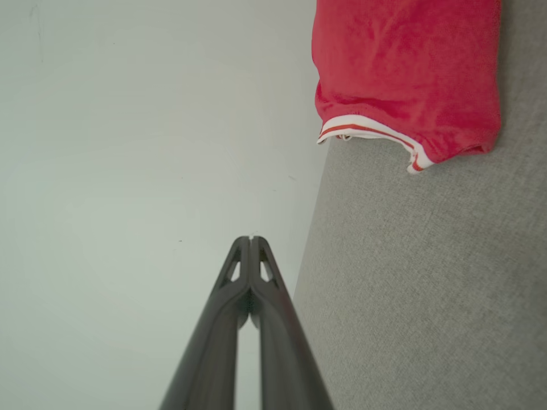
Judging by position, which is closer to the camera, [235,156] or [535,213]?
[535,213]

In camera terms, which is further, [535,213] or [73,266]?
[73,266]

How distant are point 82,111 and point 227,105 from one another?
0.212m

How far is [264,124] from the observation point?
408 millimetres

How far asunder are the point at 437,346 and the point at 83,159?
46.9cm

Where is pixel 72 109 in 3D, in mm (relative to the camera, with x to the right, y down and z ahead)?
(-294, -140, 386)

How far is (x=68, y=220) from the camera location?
417mm

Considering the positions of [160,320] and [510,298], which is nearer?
[510,298]

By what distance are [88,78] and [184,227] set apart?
0.847 ft

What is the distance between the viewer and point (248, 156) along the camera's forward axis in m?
0.415

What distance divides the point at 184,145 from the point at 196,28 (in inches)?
6.62

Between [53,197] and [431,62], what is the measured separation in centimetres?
50.0

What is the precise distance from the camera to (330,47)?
17.7cm

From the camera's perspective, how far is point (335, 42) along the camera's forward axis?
0.172 meters

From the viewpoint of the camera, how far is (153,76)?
0.385 meters

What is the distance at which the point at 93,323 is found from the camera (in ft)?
1.514

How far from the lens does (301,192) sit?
1.424ft

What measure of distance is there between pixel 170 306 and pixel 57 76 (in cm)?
39.7

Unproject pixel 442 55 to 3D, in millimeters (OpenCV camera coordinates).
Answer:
(77, -68, 131)

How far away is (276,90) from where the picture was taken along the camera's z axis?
40.9 centimetres

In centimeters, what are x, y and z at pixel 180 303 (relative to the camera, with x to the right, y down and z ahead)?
(-15.6, 16.6, 46.5)
